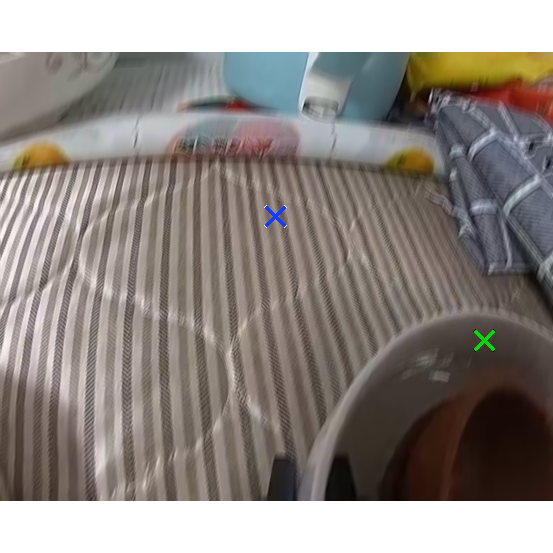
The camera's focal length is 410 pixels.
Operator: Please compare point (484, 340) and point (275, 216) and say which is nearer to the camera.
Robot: point (484, 340)
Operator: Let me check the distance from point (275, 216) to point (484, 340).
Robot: 14.6 centimetres
